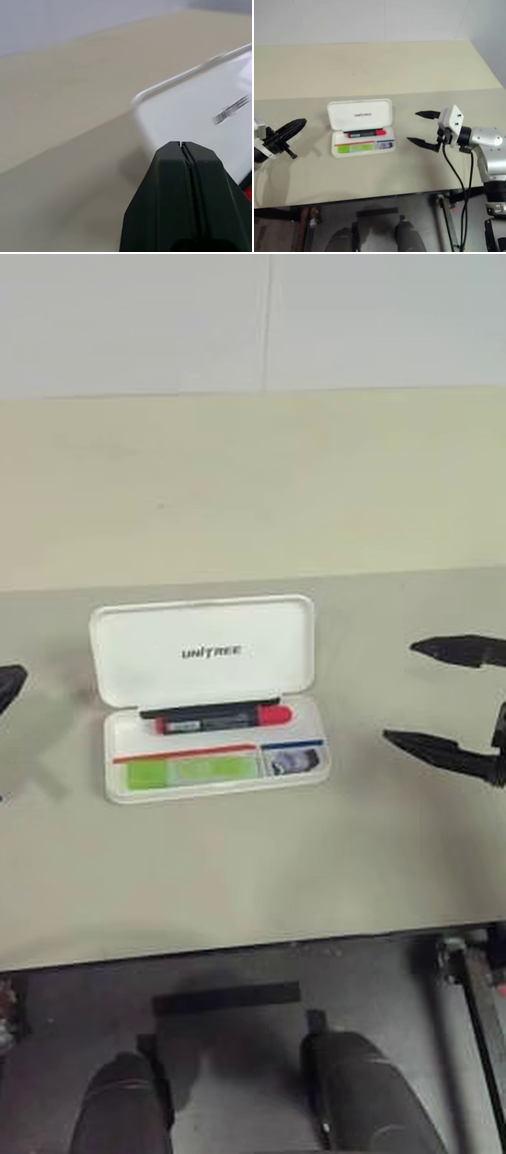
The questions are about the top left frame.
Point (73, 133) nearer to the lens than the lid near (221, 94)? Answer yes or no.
no
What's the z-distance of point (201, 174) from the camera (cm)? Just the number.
6.9
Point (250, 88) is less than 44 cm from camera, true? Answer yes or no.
yes
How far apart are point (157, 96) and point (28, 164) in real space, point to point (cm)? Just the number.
15.3
